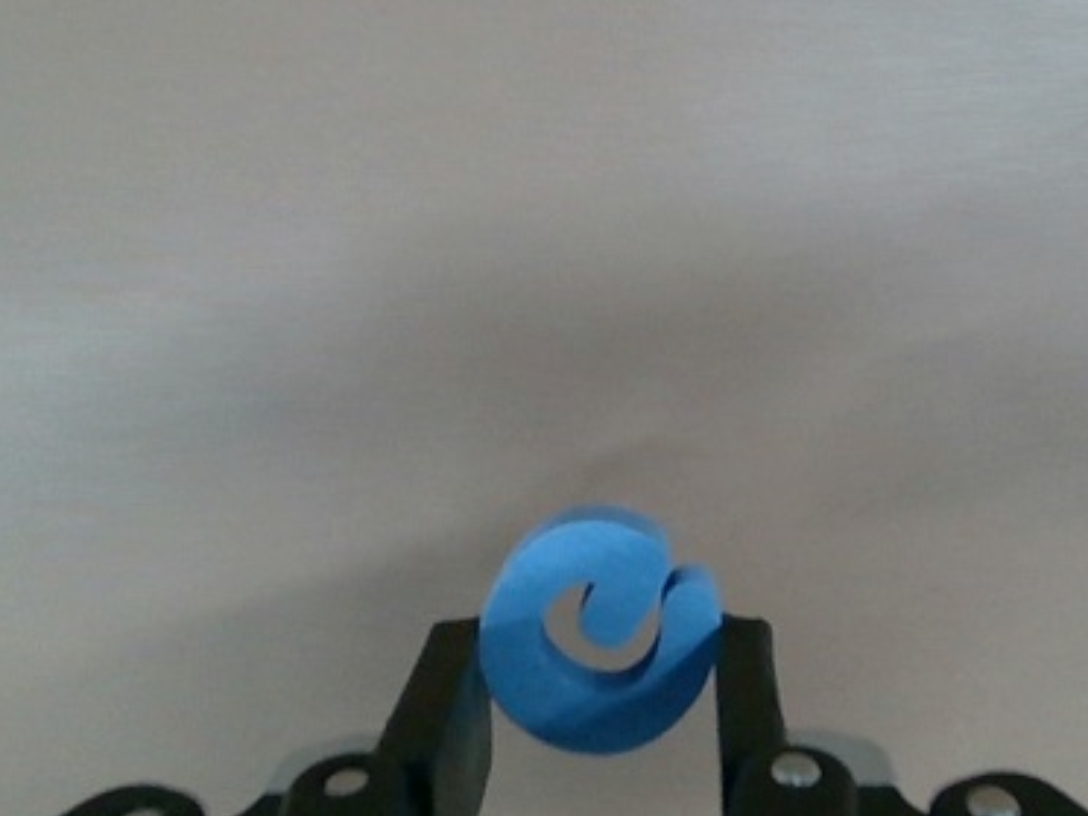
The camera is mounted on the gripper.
The round blue letter at [595, 630] measures 3.1 cm across.
